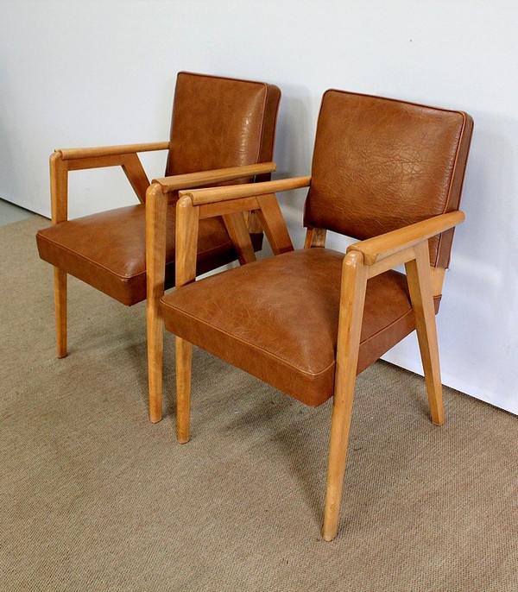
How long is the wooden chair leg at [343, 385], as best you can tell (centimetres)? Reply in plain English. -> End to end, the wooden chair leg at [343, 385] spans about 59.2 cm.
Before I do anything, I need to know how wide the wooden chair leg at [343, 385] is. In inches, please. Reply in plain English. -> The wooden chair leg at [343, 385] is approximately 1.5 in in width.
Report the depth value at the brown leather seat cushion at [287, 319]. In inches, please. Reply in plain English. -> From the lens, the brown leather seat cushion at [287, 319] is about 79.0 in away.
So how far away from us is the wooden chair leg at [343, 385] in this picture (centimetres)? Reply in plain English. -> From where the picture was taken, the wooden chair leg at [343, 385] is about 194.6 cm away.
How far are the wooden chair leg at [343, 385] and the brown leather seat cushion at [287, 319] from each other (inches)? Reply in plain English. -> Going straight from the wooden chair leg at [343, 385] to the brown leather seat cushion at [287, 319] covers 7.3 in.
